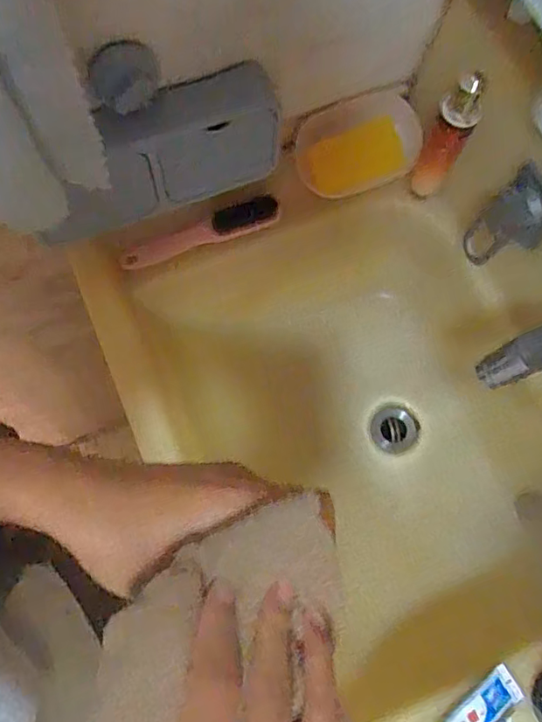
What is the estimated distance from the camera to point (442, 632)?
623mm

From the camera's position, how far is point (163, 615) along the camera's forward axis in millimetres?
218

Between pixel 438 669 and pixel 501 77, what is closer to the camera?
pixel 501 77

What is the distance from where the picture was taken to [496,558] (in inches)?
25.03

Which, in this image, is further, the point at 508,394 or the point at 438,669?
the point at 508,394

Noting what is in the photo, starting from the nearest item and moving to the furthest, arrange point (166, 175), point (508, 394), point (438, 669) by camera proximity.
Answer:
point (166, 175), point (438, 669), point (508, 394)

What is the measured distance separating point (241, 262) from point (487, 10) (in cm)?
34.3

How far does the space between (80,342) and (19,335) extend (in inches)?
3.97

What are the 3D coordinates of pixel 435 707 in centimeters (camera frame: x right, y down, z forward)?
(15.0, 31.6, 49.8)

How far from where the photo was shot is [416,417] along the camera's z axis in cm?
71.2

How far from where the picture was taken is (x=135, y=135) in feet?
1.527

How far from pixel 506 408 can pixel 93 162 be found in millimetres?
539

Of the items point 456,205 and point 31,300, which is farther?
point 31,300

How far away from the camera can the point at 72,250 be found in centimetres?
63.2

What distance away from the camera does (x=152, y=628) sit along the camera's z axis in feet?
0.706

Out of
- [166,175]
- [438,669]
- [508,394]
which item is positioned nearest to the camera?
[166,175]

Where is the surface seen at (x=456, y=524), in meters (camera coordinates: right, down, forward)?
(0.227, 0.200, 0.670)

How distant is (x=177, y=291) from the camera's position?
63.9 cm

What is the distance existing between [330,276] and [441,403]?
21.7cm

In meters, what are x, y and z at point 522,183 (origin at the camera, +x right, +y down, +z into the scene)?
(0.229, -0.162, 0.498)

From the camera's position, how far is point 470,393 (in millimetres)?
691

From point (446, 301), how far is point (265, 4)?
0.386 m

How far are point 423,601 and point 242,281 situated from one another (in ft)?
1.429
